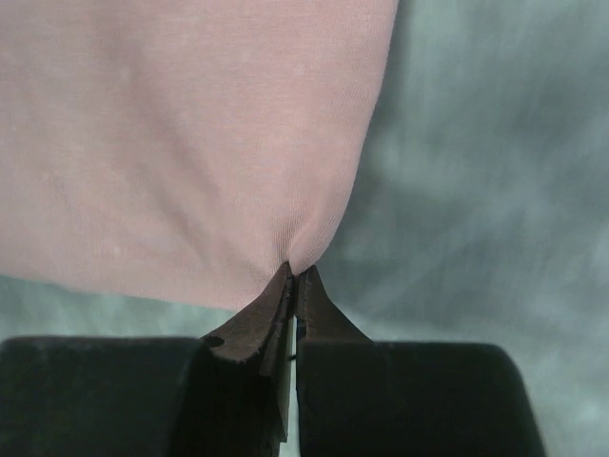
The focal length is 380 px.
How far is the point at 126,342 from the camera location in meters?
0.034

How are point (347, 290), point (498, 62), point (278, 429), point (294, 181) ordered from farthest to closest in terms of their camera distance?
point (347, 290), point (294, 181), point (498, 62), point (278, 429)

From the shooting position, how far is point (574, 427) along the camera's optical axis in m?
0.175

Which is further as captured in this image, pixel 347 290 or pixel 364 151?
pixel 347 290

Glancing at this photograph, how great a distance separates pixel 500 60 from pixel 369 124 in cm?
4.1

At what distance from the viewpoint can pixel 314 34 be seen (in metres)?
0.108

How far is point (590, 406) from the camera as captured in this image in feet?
0.546

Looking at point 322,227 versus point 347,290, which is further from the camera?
point 347,290

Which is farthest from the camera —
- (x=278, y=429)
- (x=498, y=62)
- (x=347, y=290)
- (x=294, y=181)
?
(x=347, y=290)

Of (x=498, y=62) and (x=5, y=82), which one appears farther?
(x=5, y=82)

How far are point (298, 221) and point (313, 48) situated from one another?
5.7cm

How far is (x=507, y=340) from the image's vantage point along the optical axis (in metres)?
0.155

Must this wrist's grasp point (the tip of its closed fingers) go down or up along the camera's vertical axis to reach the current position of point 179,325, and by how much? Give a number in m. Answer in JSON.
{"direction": "down", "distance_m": 0.030}

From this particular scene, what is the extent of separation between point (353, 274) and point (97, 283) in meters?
0.115

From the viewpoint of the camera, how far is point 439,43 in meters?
0.105

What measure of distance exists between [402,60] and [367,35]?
0.50 inches

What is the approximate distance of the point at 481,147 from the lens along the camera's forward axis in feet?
0.386

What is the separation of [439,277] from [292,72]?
0.302 ft

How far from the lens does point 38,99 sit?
131 millimetres

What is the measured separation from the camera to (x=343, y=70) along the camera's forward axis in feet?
0.364

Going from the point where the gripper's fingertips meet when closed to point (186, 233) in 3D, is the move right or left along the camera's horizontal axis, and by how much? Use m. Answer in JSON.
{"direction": "left", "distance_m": 0.044}

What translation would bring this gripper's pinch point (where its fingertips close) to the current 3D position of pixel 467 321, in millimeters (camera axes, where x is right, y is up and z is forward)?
(69, -21, 4)

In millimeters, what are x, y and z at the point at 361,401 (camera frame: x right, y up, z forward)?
(4, -14, 30)

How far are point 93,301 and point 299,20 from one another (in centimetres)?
16.3

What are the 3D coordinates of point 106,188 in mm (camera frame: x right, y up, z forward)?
(-80, 15, 144)

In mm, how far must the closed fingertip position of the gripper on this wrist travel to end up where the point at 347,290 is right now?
22

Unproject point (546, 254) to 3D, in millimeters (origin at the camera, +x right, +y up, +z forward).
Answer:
(84, -10, 133)
